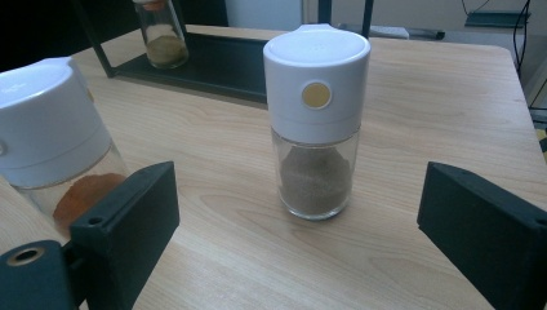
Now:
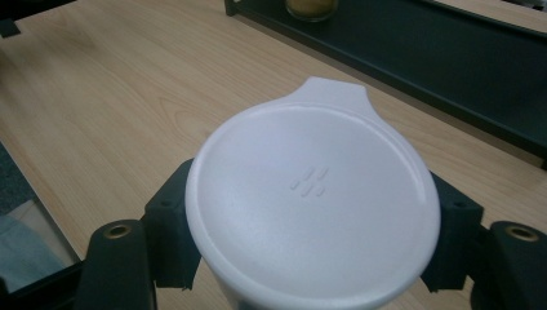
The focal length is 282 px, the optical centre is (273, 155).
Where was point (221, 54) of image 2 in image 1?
[99, 102]
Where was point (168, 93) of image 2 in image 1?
hidden
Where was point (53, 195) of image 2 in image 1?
out of view
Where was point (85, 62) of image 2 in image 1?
out of view
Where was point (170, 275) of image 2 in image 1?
on the gripper
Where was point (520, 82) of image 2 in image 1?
hidden
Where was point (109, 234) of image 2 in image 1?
on the gripper
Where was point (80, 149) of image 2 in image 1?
out of view
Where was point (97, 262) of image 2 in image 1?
on the gripper
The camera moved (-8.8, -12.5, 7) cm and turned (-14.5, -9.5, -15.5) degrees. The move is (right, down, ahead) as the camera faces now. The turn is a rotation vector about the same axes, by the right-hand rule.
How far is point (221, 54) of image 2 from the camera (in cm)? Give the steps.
In image 1: (99, 102)
Lens distortion: small
Without the rotation = (99, 102) rotated by (14.5, 9.5, 15.5) degrees = (174, -10)
Shift in y = -10 - 54 = -64 px
Pixels from centre = -10 - 155 = -165 px
Depth = (focal length * move down - pixels from centre * move ahead) / shift = (282 * (-12.5) - (-165) * 7) / (-64) = (-3525 - (-1155)) / (-64) = -2370 / (-64) = 37.0 cm
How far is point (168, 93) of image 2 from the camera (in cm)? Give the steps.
In image 1: hidden, so can't triangulate
Depth ≈ 31.7 cm
